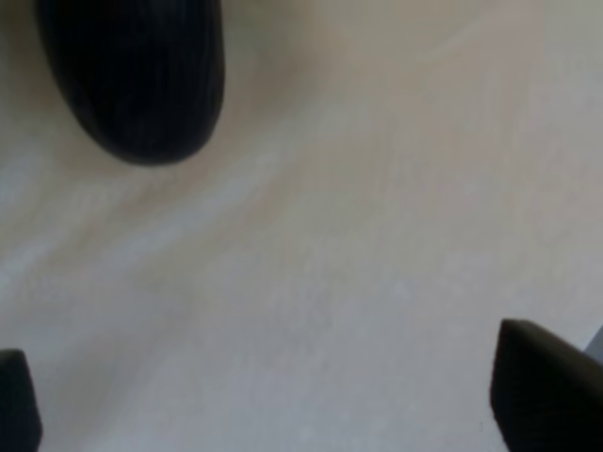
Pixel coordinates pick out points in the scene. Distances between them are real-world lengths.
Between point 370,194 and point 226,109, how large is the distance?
60 mm

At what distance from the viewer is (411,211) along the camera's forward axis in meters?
0.21

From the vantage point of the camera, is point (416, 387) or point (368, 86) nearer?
point (368, 86)

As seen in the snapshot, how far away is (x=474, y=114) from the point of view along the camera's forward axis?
0.686ft

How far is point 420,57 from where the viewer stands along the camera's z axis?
19.3 cm

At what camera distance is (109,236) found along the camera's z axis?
0.575ft

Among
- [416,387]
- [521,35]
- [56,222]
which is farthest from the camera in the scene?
[416,387]

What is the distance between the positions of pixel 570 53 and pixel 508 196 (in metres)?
0.06

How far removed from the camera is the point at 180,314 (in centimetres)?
19.3

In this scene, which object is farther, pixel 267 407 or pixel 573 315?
pixel 573 315

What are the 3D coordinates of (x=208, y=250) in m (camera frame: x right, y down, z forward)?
(-0.032, 0.004, 0.189)

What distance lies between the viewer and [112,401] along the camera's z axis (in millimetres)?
194

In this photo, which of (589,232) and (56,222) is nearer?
(56,222)

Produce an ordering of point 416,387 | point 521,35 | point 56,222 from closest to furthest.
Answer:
point 56,222 → point 521,35 → point 416,387

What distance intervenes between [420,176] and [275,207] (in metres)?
0.06

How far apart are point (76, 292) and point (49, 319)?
1.2cm

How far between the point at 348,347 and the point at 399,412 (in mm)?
45

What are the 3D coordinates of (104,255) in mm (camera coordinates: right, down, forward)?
(-62, 5, 176)

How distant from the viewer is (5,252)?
6.53 inches

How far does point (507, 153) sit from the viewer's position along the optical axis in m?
0.22

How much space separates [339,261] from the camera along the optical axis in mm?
209

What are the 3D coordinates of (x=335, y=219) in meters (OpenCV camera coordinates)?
(0.010, -0.006, 0.202)
